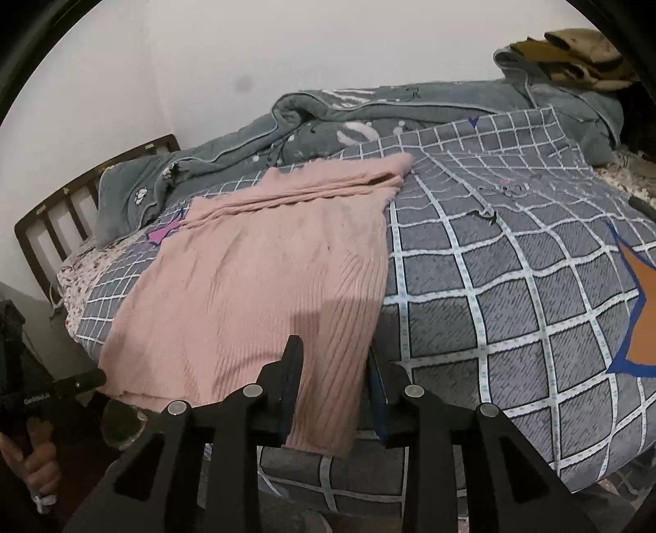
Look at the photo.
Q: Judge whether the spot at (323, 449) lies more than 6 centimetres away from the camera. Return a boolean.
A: True
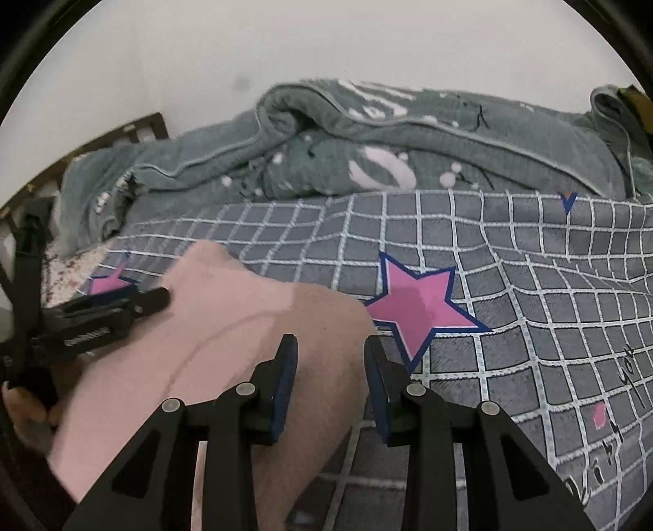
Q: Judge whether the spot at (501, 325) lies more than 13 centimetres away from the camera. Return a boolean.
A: True
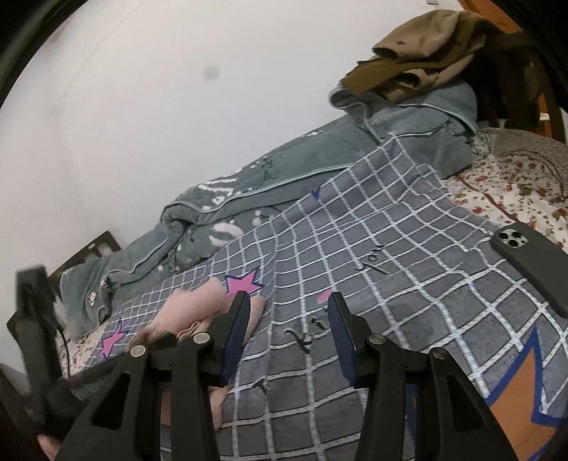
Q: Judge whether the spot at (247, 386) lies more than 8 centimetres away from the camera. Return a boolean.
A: True
